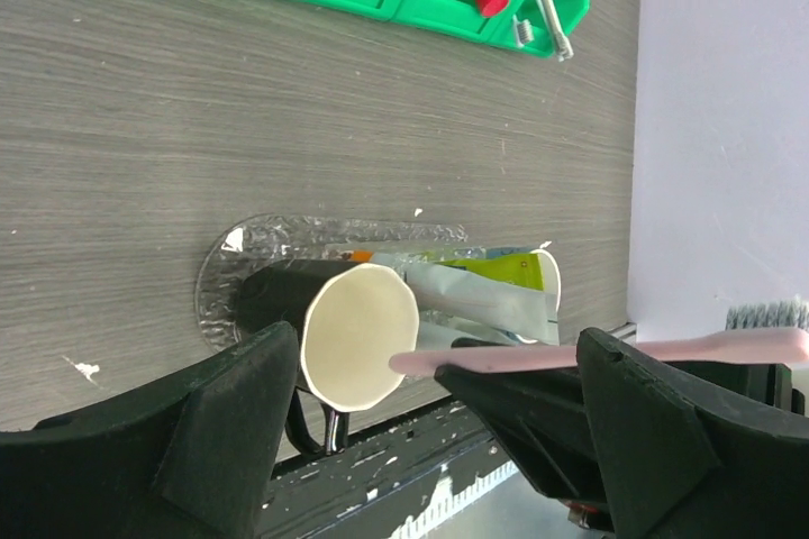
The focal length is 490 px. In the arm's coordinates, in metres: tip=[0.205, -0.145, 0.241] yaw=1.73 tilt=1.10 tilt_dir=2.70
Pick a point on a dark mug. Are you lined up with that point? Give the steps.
Dark mug: at (346, 302)
Where the gripper would land, going straight down: (166, 289)
Offset right in the image ≈ 0.054 m
Offset up in the image ≈ -0.004 m
Image right, in the arm's axes = (cos(yaw), sin(yaw)) = (cos(1.73), sin(1.73)) = (-0.159, 0.987)
Image up, in the arm's axes = (-sin(yaw), cos(yaw)) = (-0.987, -0.159)
Move = offset right × image right + offset up × image up = 0.054 × (-0.159, 0.987) + (-0.004) × (-0.987, -0.159) = (-0.005, 0.054) m
New position = tip + move = (0.205, -0.145) + (-0.005, 0.054) = (0.200, -0.091) m
Length of the move = √((-0.005)² + 0.054²) = 0.054 m
Lined up (within 0.02 m)? 0.054 ≥ 0.02, so no
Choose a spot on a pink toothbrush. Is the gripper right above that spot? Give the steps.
Pink toothbrush: at (481, 359)
Where the gripper would land, going straight down: (166, 289)
Offset right in the image ≈ 0.054 m
Offset up in the image ≈ -0.022 m
Image right, in the arm's axes = (cos(yaw), sin(yaw)) = (cos(1.73), sin(1.73)) = (-0.159, 0.987)
Image up, in the arm's axes = (-sin(yaw), cos(yaw)) = (-0.987, -0.159)
Move = offset right × image right + offset up × image up = 0.054 × (-0.159, 0.987) + (-0.022) × (-0.987, -0.159) = (0.013, 0.057) m
New position = tip + move = (0.205, -0.145) + (0.013, 0.057) = (0.218, -0.088) m
Length of the move = √(0.013² + 0.057²) = 0.058 m
Lined up (within 0.02 m)? 0.058 ≥ 0.02, so no
